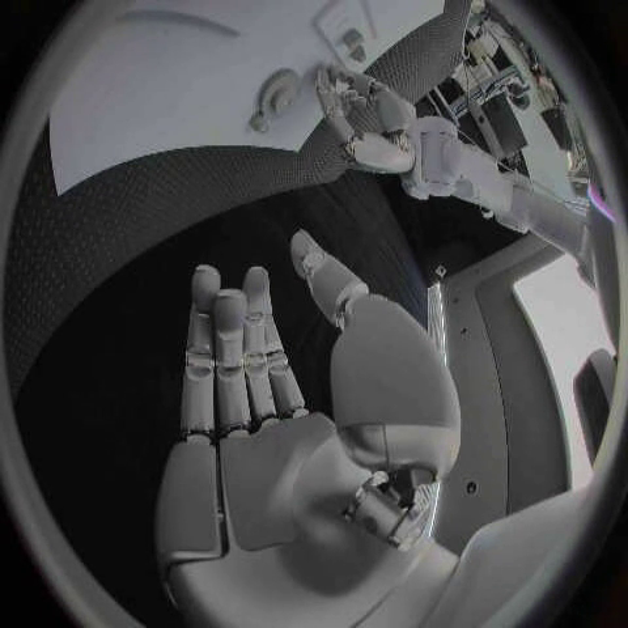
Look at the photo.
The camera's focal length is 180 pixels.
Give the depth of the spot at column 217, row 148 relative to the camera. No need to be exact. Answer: 18 cm
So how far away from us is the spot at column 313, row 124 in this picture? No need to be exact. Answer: 26 cm
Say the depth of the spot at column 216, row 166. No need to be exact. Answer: 20 cm
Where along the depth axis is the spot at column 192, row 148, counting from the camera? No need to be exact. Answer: 15 cm
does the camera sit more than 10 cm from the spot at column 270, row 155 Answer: Yes
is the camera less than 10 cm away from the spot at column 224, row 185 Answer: No
